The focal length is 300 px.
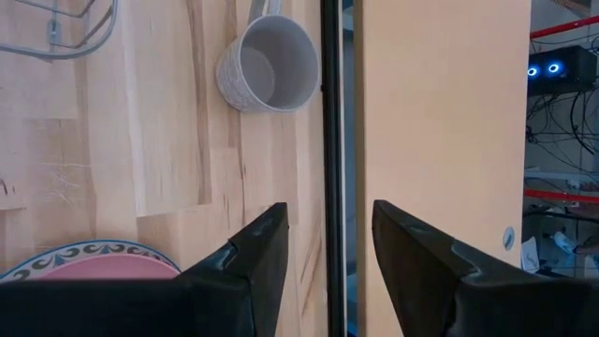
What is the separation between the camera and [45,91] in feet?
0.942

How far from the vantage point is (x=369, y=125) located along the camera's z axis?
549mm

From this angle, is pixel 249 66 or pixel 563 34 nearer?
pixel 249 66

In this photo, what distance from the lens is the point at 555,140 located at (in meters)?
2.496

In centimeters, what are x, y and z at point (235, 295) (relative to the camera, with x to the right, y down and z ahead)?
(-1.1, 2.1, 5.1)

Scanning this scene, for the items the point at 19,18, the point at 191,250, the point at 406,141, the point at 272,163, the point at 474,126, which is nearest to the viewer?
the point at 19,18

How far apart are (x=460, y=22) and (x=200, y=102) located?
65.6 cm

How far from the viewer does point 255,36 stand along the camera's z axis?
363mm

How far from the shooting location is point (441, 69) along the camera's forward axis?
66.9 centimetres

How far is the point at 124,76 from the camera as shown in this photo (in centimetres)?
32.4

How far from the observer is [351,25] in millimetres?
524

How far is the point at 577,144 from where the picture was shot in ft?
7.952

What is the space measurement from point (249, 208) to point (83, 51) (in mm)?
257

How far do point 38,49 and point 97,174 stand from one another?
128mm

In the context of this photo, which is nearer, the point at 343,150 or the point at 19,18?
the point at 19,18

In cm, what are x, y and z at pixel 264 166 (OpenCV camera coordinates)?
(-4.8, -0.4, 42.9)

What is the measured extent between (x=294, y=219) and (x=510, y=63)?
829 mm

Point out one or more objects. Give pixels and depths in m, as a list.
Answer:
- patterned plate (56, 257): 0.286 m
